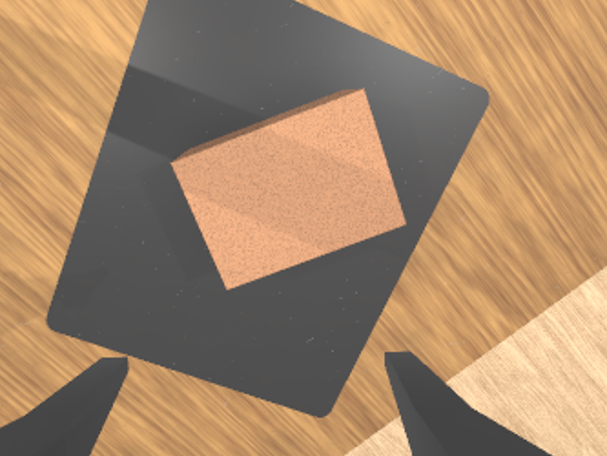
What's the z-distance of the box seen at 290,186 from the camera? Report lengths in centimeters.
34.7 centimetres
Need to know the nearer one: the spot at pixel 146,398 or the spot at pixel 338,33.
The spot at pixel 338,33
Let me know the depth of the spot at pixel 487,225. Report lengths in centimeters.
48.2 centimetres
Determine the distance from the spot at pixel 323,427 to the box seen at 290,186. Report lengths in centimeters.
34.3 centimetres
